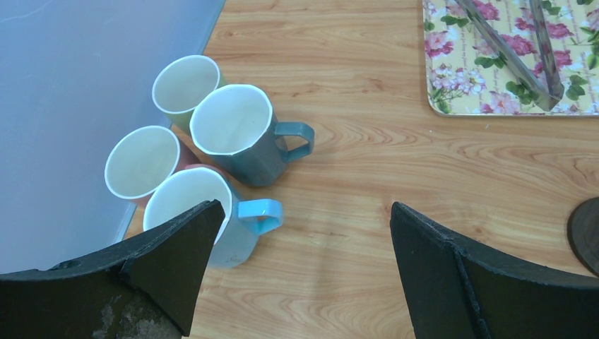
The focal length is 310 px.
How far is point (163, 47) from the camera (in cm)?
48.2
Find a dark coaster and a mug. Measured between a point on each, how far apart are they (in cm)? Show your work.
Dark coaster: pixel (583, 222), depth ≈ 29.7 cm
Mug: pixel (238, 132), depth ≈ 35.1 cm
Difference in the image plane ≈ 36.3 cm
Depth difference = 35.1 - 29.7 = 5.4 cm
Total distance = sqrt(difference in the image plane^2 + depth difference^2) = sqrt(36.3^2 + 5.4^2) = 36.7 cm
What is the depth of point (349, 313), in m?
0.307
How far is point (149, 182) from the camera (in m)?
0.346
